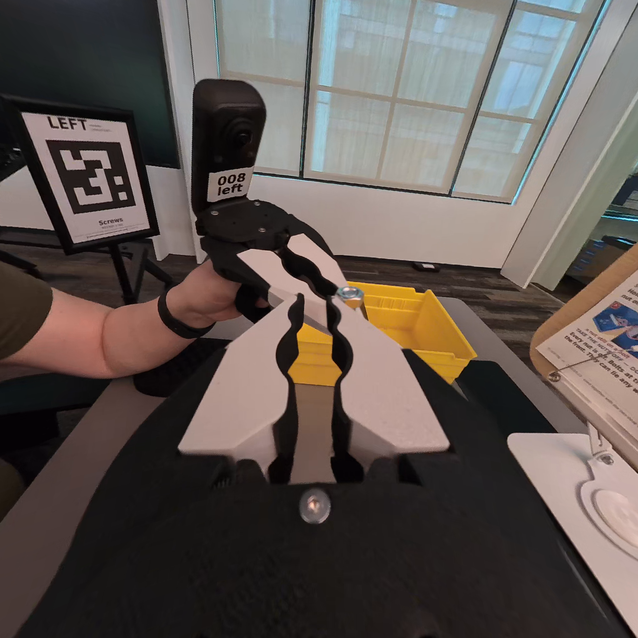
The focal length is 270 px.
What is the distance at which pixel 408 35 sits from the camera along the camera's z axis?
213.2 cm

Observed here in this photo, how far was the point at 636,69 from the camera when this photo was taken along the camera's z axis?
203.7 centimetres

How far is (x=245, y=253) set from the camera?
7.78 inches

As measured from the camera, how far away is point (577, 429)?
42.9 centimetres

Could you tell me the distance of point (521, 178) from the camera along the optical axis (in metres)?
2.752

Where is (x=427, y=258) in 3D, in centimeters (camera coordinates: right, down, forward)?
(125.4, -70.1, 309.4)

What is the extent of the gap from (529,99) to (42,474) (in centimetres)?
372.1

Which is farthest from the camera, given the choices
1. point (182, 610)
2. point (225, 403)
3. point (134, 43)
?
point (134, 43)

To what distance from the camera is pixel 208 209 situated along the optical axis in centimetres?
21.9

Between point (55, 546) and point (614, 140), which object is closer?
point (55, 546)

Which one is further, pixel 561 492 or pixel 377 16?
pixel 377 16

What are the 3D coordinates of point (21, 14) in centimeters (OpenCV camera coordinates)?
(-100.7, -102.9, 90.6)

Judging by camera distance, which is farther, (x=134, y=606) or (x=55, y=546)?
(x=55, y=546)

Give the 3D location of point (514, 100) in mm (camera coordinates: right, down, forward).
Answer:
(1758, -1961, 2403)

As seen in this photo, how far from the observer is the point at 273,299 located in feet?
0.598

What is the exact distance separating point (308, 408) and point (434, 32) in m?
3.114

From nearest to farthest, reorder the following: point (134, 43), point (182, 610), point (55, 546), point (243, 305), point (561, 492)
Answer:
1. point (182, 610)
2. point (243, 305)
3. point (55, 546)
4. point (561, 492)
5. point (134, 43)

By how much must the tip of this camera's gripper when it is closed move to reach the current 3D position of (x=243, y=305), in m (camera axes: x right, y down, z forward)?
(-0.059, 0.002, 0.060)

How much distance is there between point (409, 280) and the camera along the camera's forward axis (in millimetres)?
2716

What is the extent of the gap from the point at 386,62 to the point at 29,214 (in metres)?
3.331

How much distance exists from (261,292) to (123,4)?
1.427 m

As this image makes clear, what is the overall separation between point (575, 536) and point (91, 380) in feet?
2.472

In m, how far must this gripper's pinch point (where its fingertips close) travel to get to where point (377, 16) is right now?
3.045

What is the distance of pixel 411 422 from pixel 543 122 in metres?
3.702

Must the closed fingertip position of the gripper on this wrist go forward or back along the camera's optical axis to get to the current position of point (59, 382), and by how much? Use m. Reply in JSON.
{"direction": "forward", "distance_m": 0.350}

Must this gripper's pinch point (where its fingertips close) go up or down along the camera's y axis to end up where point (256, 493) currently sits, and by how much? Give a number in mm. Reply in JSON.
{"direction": "down", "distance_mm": 47}

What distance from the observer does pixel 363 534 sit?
0.047 metres
